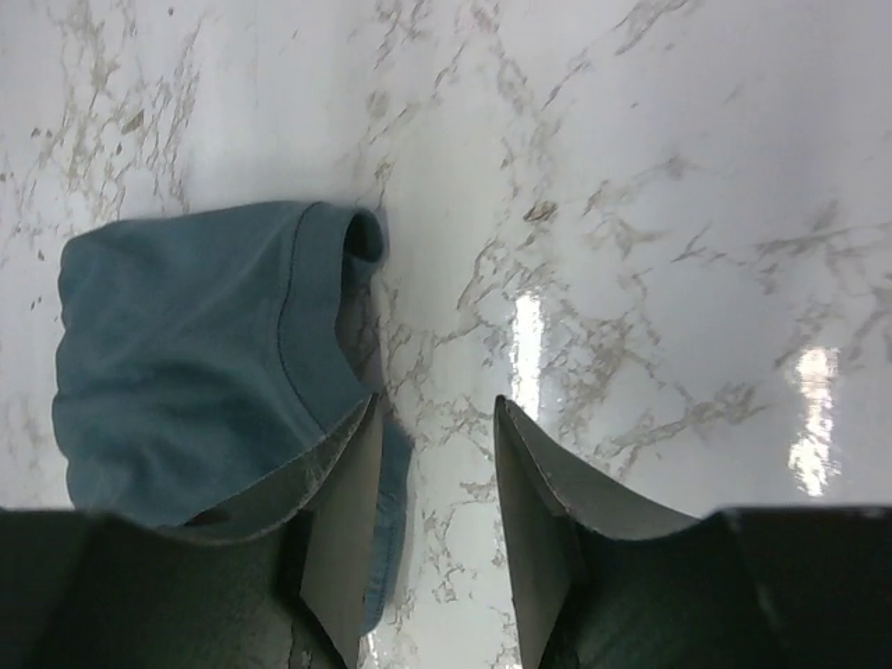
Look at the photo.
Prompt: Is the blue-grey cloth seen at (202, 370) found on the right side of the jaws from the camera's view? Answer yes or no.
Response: no

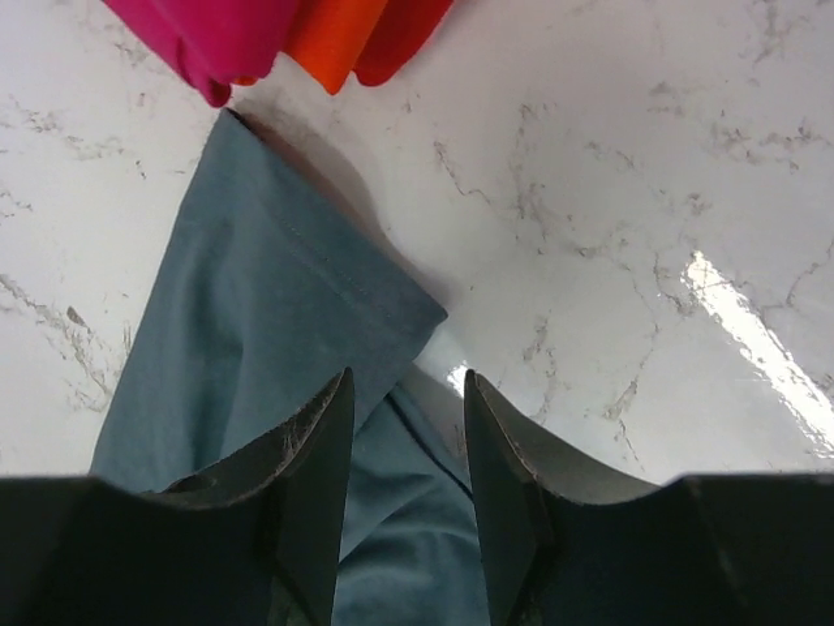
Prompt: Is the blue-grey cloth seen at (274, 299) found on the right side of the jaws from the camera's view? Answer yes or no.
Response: no

